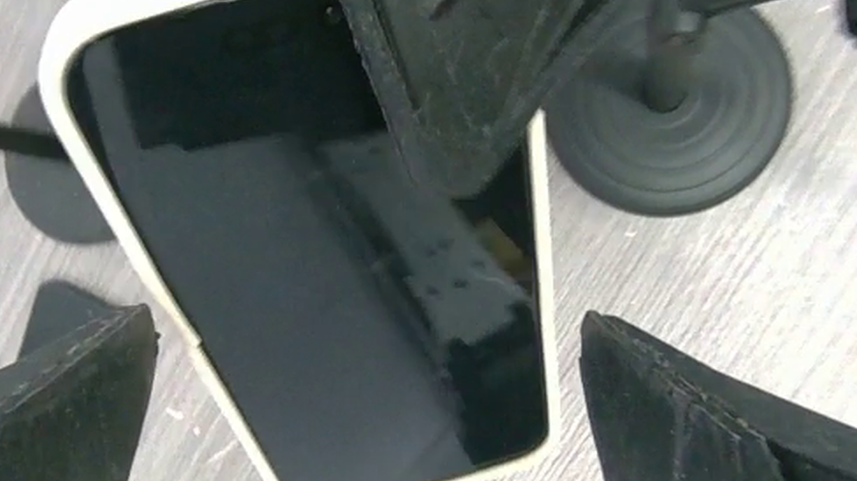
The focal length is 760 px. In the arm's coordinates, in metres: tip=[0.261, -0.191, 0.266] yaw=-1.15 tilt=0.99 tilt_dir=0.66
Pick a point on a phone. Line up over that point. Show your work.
Phone: pixel (353, 288)
Where the gripper would land: (368, 321)
Gap right in the image ~ -0.001 m
Gap up in the image ~ 0.006 m
Image right, in the arm's axes = (cos(yaw), sin(yaw)) = (cos(-1.15), sin(-1.15)) = (0.408, -0.913)
Image up, in the arm's axes = (-sin(yaw), cos(yaw)) = (0.913, 0.408)
Move = gap right * image right + gap up * image up = -0.001 * (0.408, -0.913) + 0.006 * (0.913, 0.408) = (0.005, 0.003) m
New position = tip + move = (0.261, -0.191) + (0.005, 0.003) = (0.266, -0.188) m
Distance to move = sqrt(0.005**2 + 0.003**2) = 0.006 m
Lined up before moving (within 0.02 m)? 0.006 < 0.02, so yes
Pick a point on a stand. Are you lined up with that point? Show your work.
Stand: pixel (669, 116)
Where the gripper would land: (368, 321)
Gap right in the image ~ 0.066 m
Gap up in the image ~ 0.086 m
Image right, in the arm's axes = (cos(yaw), sin(yaw)) = (cos(-1.15), sin(-1.15)) = (0.408, -0.913)
Image up, in the arm's axes = (-sin(yaw), cos(yaw)) = (0.913, 0.408)
Move = gap right * image right + gap up * image up = 0.066 * (0.408, -0.913) + 0.086 * (0.913, 0.408) = (0.105, -0.025) m
New position = tip + move = (0.261, -0.191) + (0.105, -0.025) = (0.366, -0.216) m
Distance to move = sqrt(0.105**2 + (-0.025)**2) = 0.108 m
Lined up (within 0.02 m)? 0.108 >= 0.02, so no
